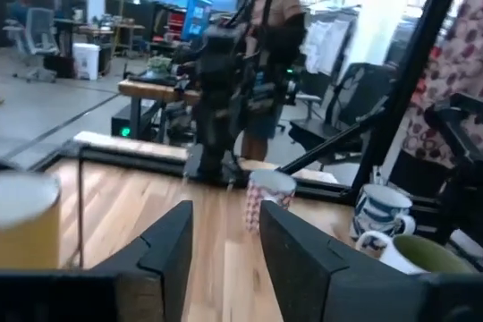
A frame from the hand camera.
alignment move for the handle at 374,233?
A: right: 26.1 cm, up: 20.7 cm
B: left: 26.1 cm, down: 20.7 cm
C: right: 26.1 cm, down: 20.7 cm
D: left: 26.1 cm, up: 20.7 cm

C

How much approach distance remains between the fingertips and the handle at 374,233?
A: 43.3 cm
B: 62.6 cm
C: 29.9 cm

C

